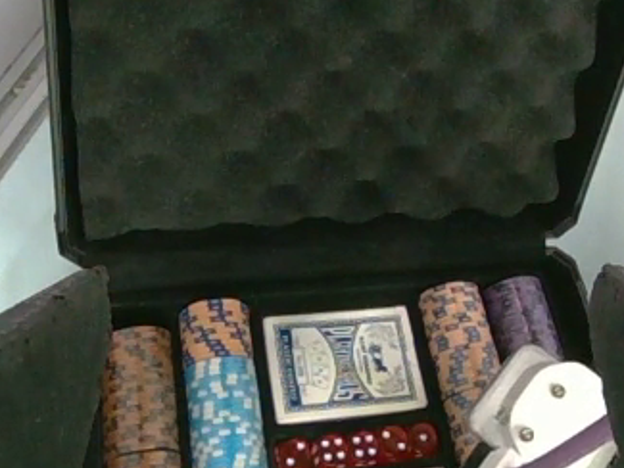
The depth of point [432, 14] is 429 mm.
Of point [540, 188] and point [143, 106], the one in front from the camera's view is point [143, 106].
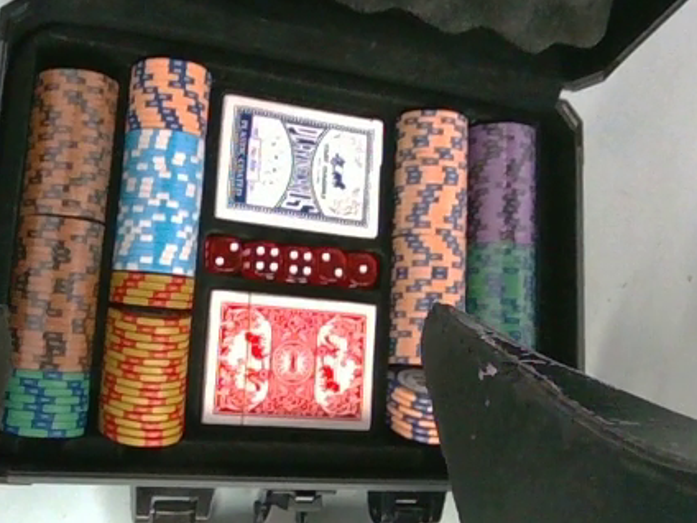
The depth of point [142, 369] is 306 mm.
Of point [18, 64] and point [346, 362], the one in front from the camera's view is point [18, 64].
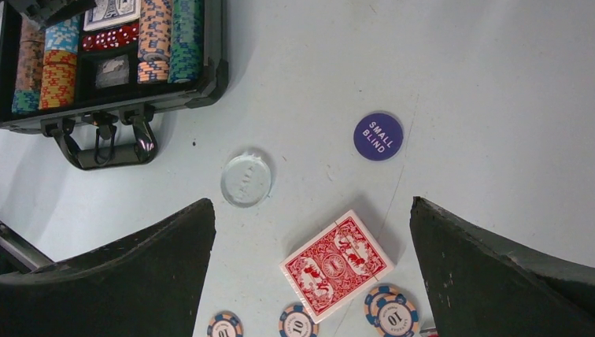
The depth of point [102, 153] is 416 mm.
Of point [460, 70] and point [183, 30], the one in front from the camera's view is point [460, 70].
